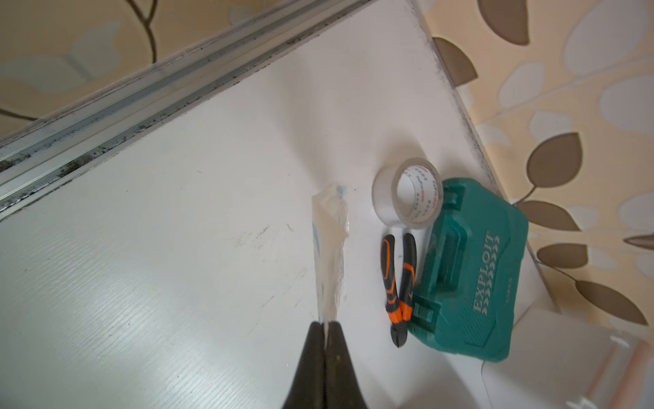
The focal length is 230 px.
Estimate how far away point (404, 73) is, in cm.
37.7
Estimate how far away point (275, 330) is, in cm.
27.9
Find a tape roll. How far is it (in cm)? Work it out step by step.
Pixel: (407, 185)
Opposite edges: (372, 193), (442, 193)
Apparent span = 442 - 372 = 70 px
Real span ≈ 10.5 cm
Distance from the camera = focal length × real span / apparent span = 230 × 10.5 / 70 = 34.5 cm
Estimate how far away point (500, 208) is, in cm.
37.8
